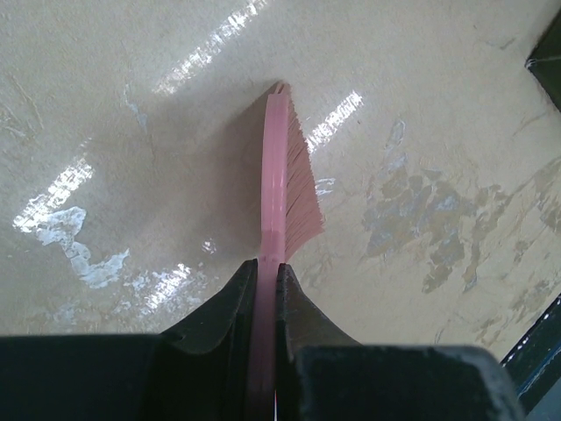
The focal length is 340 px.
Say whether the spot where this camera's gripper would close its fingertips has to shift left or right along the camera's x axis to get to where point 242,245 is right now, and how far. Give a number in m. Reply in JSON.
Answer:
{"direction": "left", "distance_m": 0.024}

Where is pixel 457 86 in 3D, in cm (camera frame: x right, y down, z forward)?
(14.3, -10.6, 28.3)

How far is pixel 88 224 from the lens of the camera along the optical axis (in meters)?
0.210

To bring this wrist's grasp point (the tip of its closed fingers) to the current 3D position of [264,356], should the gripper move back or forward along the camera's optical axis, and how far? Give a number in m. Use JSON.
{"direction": "back", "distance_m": 0.052}

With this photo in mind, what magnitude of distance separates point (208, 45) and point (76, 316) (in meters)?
0.193

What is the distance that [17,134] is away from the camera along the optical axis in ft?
0.609

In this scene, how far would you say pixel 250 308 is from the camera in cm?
10.9

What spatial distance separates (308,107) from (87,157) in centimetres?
14.5

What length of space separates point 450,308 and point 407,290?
0.068 m

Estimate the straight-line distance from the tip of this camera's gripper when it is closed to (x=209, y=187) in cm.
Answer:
10.3

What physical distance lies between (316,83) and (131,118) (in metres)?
0.123

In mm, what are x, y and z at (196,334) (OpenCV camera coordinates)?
(-19, 26, 74)

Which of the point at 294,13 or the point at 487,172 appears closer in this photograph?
the point at 294,13

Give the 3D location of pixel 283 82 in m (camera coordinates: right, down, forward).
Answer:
(-0.002, -0.088, 0.230)

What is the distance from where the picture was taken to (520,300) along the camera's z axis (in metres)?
0.396

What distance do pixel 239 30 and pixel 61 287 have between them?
0.197 metres

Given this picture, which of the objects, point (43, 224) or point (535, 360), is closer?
point (43, 224)

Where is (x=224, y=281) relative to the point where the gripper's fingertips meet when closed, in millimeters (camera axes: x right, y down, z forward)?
(-37, 26, 105)

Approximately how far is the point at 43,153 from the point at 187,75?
9.4 centimetres

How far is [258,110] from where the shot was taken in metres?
0.230

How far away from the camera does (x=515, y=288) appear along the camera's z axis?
387mm

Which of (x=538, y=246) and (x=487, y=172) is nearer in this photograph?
(x=487, y=172)

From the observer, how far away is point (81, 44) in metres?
0.185

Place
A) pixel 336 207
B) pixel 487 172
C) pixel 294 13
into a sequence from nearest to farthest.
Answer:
pixel 294 13 < pixel 336 207 < pixel 487 172

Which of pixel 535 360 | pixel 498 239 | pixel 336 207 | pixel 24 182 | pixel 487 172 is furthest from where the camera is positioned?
pixel 535 360

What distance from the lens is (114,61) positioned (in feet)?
0.632

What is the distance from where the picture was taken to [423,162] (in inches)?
11.44
